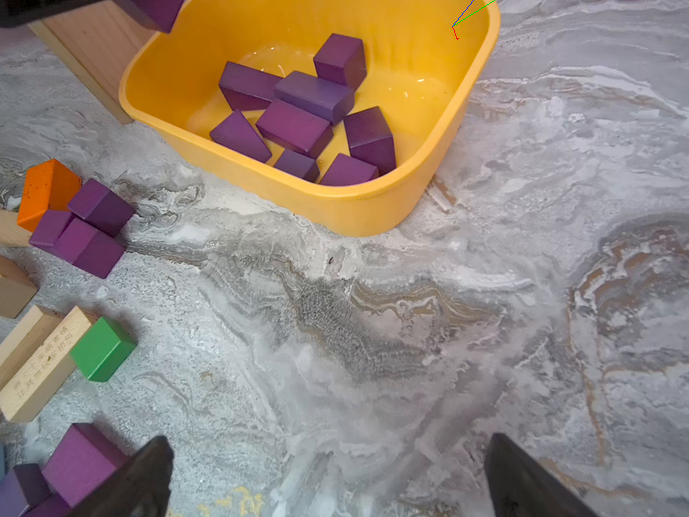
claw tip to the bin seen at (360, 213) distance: 0.11 metres
